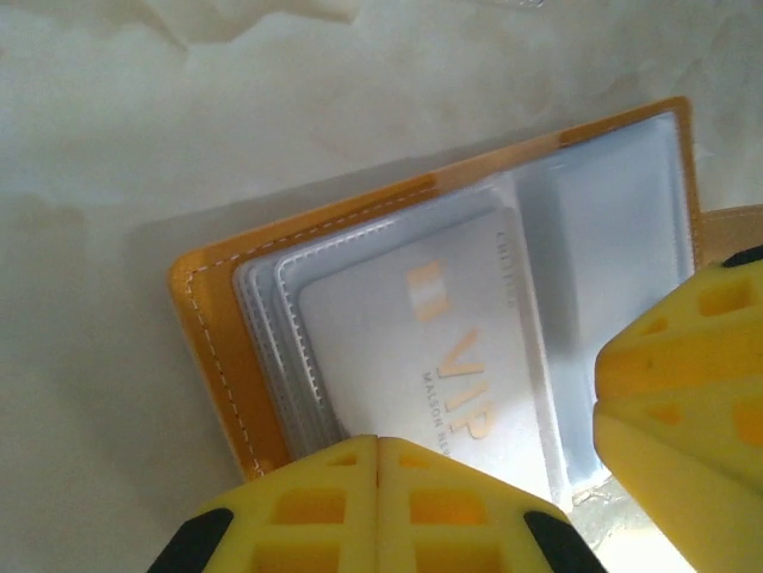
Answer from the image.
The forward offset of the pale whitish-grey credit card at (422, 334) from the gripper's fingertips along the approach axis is 1.6 cm.
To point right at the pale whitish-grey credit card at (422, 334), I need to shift 0.9 cm right and 2.0 cm up.
